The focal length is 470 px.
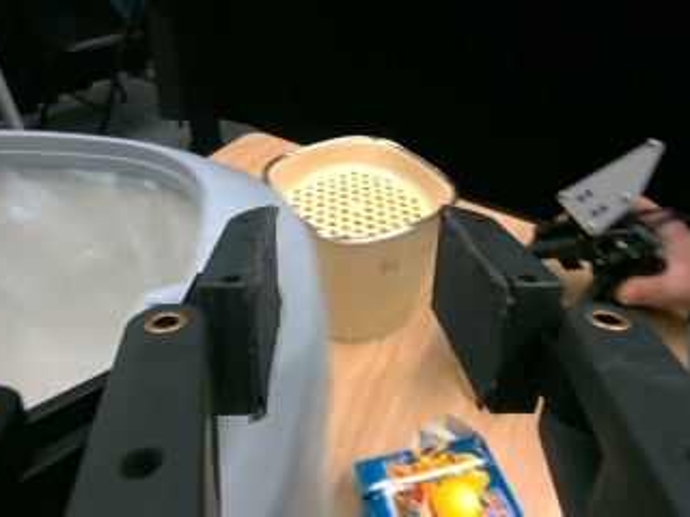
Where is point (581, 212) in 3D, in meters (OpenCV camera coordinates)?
(0.195, -0.038, 0.394)

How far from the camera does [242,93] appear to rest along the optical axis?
159.4 centimetres

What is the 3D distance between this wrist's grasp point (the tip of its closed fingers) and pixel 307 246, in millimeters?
39

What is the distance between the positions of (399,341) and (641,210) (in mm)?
230

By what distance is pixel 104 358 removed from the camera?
0.233m

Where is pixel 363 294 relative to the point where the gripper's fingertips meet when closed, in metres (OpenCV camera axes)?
(0.009, 0.026, 0.264)

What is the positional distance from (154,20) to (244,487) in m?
1.720

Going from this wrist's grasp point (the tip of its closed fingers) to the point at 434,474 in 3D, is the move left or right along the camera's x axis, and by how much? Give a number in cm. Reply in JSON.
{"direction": "right", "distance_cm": 5.1}

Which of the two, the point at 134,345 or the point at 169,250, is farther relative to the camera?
the point at 169,250

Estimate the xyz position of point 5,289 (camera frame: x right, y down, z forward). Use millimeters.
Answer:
(-157, 14, 208)

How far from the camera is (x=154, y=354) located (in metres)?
0.063

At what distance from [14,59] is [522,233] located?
7.300ft

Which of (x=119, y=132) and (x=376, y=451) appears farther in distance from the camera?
(x=119, y=132)

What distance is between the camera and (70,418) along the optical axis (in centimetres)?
6.3

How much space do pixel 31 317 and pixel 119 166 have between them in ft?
0.317

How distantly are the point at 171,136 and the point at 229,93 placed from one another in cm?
52.3

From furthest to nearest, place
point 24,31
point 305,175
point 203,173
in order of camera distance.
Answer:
point 24,31 → point 305,175 → point 203,173

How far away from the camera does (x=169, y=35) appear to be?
4.810 feet

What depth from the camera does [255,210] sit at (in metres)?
0.105

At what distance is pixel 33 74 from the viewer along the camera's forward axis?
6.463 ft

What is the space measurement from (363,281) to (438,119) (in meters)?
0.911

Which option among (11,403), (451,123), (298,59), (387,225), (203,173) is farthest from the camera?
(298,59)

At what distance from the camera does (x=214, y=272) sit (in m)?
0.080

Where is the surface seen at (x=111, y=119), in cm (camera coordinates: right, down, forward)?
(-107.9, -64.2, 210.6)

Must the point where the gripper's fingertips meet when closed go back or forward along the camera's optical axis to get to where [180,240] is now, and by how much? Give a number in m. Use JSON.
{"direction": "forward", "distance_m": 0.078}

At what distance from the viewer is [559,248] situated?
0.452 m
